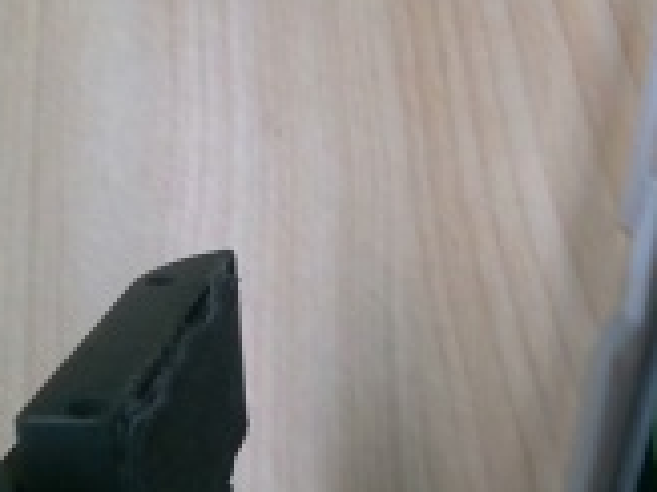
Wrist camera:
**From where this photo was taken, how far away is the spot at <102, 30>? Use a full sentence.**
The camera is separated from the spot at <102, 30> by 170 millimeters.

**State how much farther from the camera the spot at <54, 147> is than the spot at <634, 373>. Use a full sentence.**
In this image, the spot at <54, 147> is behind the spot at <634, 373> by roughly 27 millimeters.

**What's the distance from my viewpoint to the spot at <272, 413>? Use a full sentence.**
In camera coordinates, the spot at <272, 413> has a depth of 143 millimeters.

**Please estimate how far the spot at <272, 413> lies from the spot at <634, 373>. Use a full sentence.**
In the real scene, the spot at <272, 413> and the spot at <634, 373> are separated by 59 millimeters, point to point.

